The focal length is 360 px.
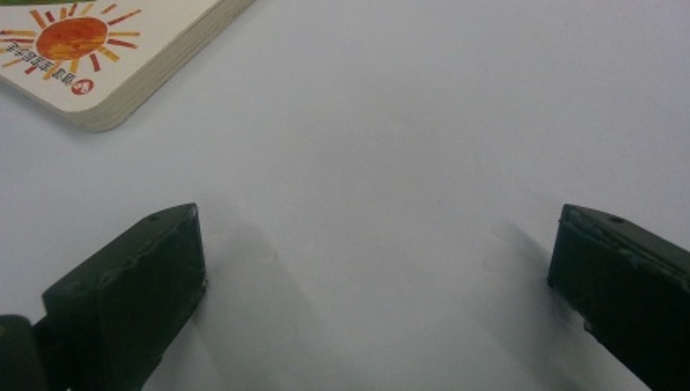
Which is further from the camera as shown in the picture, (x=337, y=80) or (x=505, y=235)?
(x=337, y=80)

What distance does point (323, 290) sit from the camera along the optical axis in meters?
0.095

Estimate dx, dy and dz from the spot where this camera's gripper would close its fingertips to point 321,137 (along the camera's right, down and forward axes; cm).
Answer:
(-1.6, -2.5, 0.4)

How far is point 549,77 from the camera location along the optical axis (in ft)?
0.423

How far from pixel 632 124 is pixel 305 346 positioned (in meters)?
0.128

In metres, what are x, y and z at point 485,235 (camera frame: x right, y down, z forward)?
(0.041, 0.012, 0.102)

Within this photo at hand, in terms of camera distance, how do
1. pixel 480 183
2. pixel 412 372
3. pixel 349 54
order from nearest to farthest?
pixel 412 372 < pixel 480 183 < pixel 349 54

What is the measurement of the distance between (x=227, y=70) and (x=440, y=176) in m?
0.086

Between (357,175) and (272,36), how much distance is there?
7.0 centimetres

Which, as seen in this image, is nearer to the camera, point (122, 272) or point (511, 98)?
point (122, 272)

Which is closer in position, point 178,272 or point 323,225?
point 178,272

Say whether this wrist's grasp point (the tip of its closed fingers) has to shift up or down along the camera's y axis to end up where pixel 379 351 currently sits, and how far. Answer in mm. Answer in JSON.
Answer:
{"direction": "down", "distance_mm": 32}

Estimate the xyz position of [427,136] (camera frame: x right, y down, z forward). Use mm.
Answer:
(27, -19, 117)

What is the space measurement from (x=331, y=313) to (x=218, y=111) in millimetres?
78

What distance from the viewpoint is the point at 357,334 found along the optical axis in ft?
0.295

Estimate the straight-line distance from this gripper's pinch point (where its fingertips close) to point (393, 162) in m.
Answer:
0.018

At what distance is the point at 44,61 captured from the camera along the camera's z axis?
11.7 centimetres

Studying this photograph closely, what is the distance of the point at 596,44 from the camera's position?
0.137 m

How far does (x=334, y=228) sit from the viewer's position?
10.3cm

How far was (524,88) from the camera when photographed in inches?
4.98

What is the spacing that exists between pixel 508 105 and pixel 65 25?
15.8 cm

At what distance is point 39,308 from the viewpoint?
9.3 centimetres

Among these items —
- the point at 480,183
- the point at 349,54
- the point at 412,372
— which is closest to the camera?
the point at 412,372

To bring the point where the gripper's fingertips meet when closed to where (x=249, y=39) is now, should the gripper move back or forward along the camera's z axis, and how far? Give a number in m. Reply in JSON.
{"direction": "forward", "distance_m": 0.025}

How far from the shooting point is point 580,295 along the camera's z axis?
75mm

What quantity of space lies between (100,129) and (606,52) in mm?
185

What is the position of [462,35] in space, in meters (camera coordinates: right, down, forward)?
(0.047, -0.063, 0.139)
